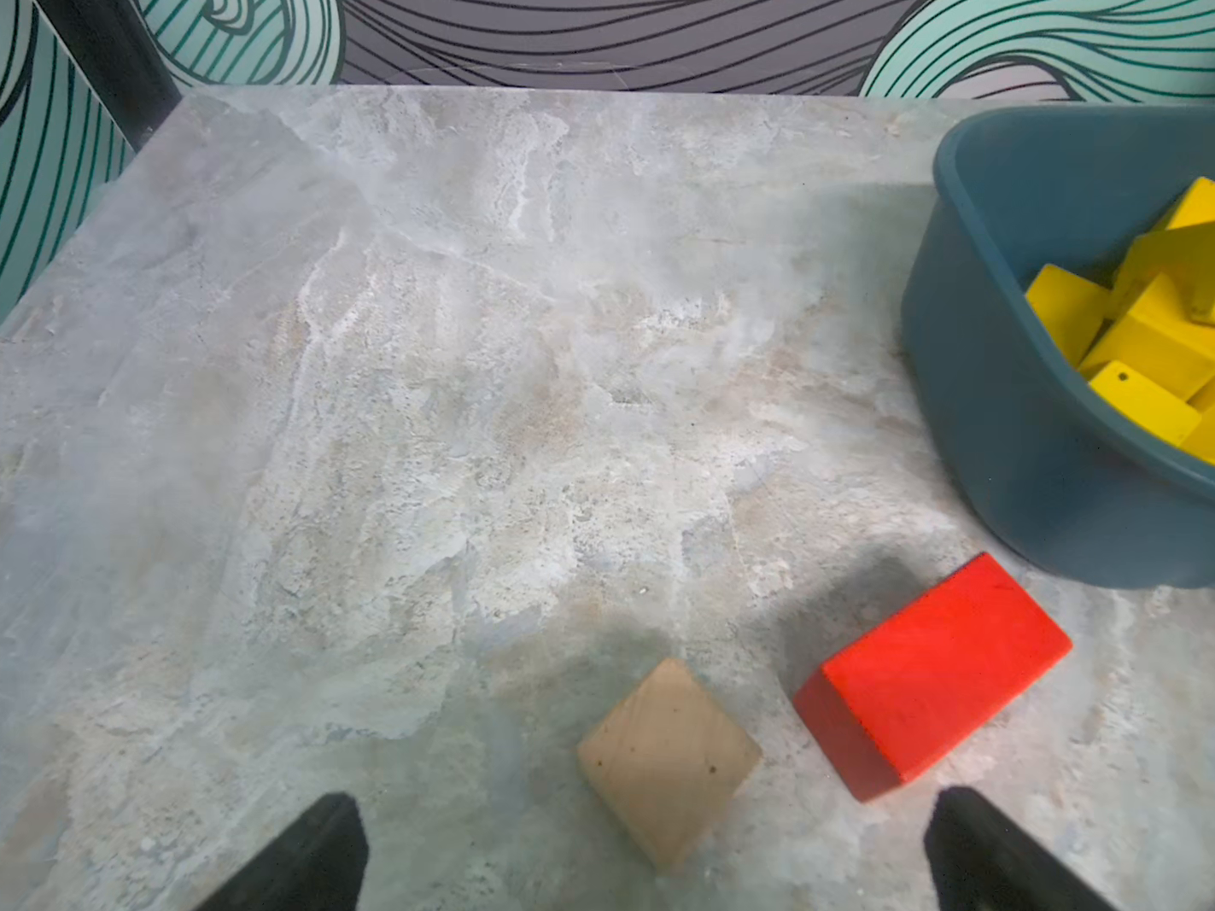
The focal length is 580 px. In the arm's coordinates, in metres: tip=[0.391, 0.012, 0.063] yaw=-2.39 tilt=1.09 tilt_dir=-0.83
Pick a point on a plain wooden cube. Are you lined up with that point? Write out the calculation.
Plain wooden cube: at (666, 760)
Where the gripper would land if lowered vertically: (646, 820)
Error right in the image ≈ 0.004 m
Error up in the image ≈ 0.010 m
Image right, in the arm's axes = (cos(yaw), sin(yaw)) = (cos(-2.39), sin(-2.39)) = (-0.731, -0.683)
Image up, in the arm's axes = (-sin(yaw), cos(yaw)) = (0.683, -0.731)
Move = error right · image right + error up · image up = 0.004 · (-0.731, -0.683) + 0.010 · (0.683, -0.731) = (0.004, -0.010) m
New position = tip + move = (0.391, 0.012) + (0.004, -0.010) = (0.395, 0.002) m
Distance to move = √(0.004² + (-0.010)²) = 0.011 m
Lined up (within 0.02 m)? 0.011 < 0.02, so yes
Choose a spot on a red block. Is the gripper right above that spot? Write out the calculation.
Red block: at (932, 670)
Where the gripper would land if lowered vertically: (646, 820)
Error right in the image ≈ 0.064 m
Error up in the image ≈ 0.028 m
Image right, in the arm's axes = (cos(yaw), sin(yaw)) = (cos(-2.39), sin(-2.39)) = (-0.731, -0.683)
Image up, in the arm's axes = (-sin(yaw), cos(yaw)) = (0.683, -0.731)
Move = error right · image right + error up · image up = 0.064 · (-0.731, -0.683) + 0.028 · (0.683, -0.731) = (-0.028, -0.064) m
New position = tip + move = (0.391, 0.012) + (-0.028, -0.064) = (0.363, -0.052) m
Distance to move = √((-0.028)² + (-0.064)²) = 0.070 m
Lined up (within 0.02 m)? 0.070 ≥ 0.02, so no
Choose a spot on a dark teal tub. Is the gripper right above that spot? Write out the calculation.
Dark teal tub: at (990, 386)
Where the gripper would land if lowered vertically: (646, 820)
Error right in the image ≈ 0.096 m
Error up in the image ≈ 0.099 m
Image right, in the arm's axes = (cos(yaw), sin(yaw)) = (cos(-2.39), sin(-2.39)) = (-0.731, -0.683)
Image up, in the arm's axes = (-sin(yaw), cos(yaw)) = (0.683, -0.731)
Move = error right · image right + error up · image up = 0.096 · (-0.731, -0.683) + 0.099 · (0.683, -0.731) = (-0.003, -0.138) m
New position = tip + move = (0.391, 0.012) + (-0.003, -0.138) = (0.388, -0.126) m
Distance to move = √((-0.003)² + (-0.138)²) = 0.138 m
Lined up (within 0.02 m)? 0.138 ≥ 0.02, so no
